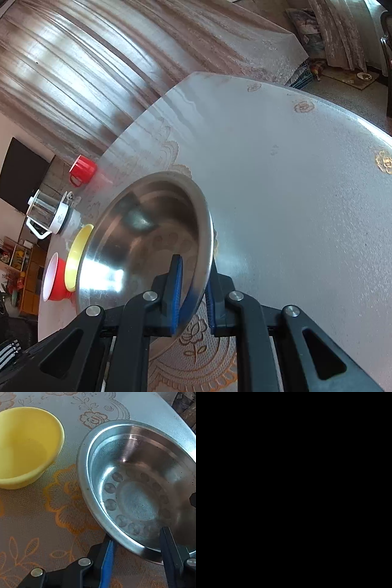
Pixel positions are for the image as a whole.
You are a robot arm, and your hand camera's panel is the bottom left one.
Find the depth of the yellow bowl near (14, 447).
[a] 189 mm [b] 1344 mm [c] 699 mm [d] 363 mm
a
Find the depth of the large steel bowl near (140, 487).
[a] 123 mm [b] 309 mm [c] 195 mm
c
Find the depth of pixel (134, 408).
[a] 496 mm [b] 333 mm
b
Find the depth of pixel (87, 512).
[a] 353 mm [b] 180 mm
b
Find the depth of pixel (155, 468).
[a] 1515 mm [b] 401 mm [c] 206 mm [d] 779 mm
c
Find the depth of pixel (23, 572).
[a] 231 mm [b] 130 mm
b
